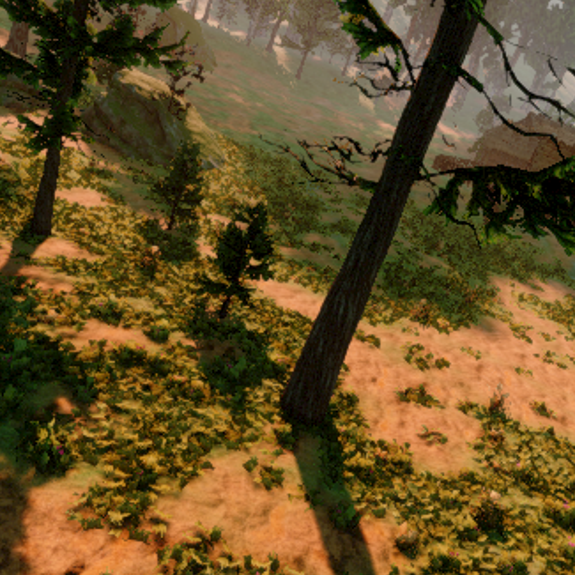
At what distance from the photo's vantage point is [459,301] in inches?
929

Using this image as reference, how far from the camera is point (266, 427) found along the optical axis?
11.9 meters

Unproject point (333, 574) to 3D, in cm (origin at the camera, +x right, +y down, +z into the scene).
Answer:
(76, 426, 899)

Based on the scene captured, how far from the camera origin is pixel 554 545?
10842 mm

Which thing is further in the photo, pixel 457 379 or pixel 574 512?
pixel 457 379

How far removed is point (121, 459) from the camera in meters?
9.66

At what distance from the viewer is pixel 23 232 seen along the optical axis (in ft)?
55.1

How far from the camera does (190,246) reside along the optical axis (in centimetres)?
2127

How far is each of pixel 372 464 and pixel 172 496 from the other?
13.7 feet

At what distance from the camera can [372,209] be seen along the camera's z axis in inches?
416

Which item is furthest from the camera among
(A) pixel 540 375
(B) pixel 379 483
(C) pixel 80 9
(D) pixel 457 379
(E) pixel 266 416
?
(A) pixel 540 375

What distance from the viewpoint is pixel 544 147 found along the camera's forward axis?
53.4m

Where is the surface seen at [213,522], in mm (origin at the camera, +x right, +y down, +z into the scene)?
(-1026, 3450, 9088)

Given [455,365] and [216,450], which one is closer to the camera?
[216,450]

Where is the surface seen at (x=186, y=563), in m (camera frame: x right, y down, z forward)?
(-1.26, 3.61, 8.21)

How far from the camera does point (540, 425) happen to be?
1545 centimetres

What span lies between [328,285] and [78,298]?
956 cm

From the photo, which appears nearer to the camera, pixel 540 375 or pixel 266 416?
pixel 266 416

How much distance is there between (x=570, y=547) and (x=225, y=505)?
6.53 meters

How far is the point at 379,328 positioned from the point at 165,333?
8.12 metres

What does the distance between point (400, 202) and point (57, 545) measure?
7321mm

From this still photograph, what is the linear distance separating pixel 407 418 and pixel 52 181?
1153cm

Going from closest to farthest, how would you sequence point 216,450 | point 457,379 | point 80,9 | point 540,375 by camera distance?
point 216,450 → point 80,9 → point 457,379 → point 540,375
